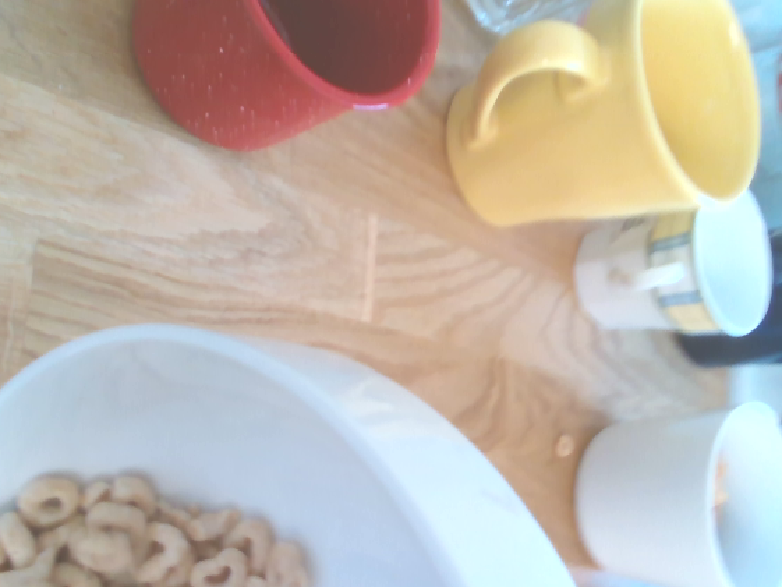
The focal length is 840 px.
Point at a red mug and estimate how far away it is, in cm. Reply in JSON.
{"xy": [247, 73], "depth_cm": 27.1}
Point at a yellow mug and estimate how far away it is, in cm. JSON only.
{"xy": [625, 115], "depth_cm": 32.7}
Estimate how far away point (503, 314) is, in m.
0.453
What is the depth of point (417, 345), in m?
0.410
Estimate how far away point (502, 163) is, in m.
0.390
